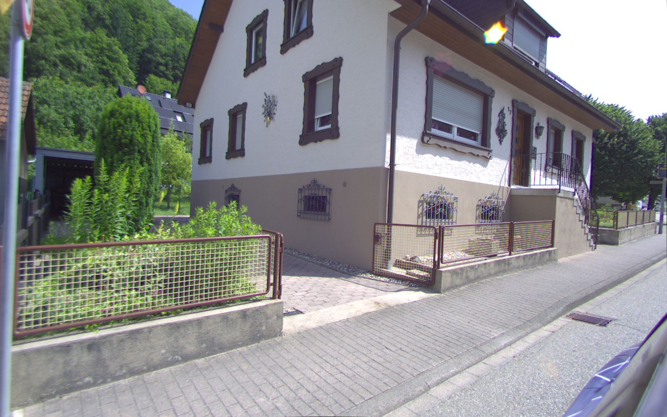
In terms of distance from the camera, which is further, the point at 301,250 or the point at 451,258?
the point at 301,250

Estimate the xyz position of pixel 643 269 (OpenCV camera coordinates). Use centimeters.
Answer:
(745, 149, 816)

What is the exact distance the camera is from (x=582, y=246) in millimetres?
9619

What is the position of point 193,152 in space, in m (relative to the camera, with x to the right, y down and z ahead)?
(-5.92, -2.18, 15.06)

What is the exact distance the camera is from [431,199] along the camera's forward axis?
7111 mm

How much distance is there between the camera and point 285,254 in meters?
7.75

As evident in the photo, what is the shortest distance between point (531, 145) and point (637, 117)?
2563 cm

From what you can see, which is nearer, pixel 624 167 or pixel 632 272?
pixel 632 272

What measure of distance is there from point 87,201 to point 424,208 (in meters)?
5.59

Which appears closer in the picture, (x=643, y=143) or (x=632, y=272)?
(x=632, y=272)

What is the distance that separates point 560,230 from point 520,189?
135 cm

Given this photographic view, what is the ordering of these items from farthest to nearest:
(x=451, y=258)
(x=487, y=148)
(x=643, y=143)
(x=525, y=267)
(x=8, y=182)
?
(x=643, y=143), (x=8, y=182), (x=487, y=148), (x=525, y=267), (x=451, y=258)

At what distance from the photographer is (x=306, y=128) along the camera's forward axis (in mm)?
8143

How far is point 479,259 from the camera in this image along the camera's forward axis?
20.6ft

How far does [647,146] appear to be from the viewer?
2605cm

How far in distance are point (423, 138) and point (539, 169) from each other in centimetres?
564

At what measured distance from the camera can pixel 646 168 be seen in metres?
26.7

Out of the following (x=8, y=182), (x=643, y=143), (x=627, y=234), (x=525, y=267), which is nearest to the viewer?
(x=525, y=267)

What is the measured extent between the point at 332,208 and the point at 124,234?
3905mm

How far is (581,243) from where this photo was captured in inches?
379

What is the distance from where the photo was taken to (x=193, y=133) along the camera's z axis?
49.4 feet

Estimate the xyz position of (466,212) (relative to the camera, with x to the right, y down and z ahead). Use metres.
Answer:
(3.14, 0.17, 7.90)

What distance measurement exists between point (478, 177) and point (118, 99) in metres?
7.43
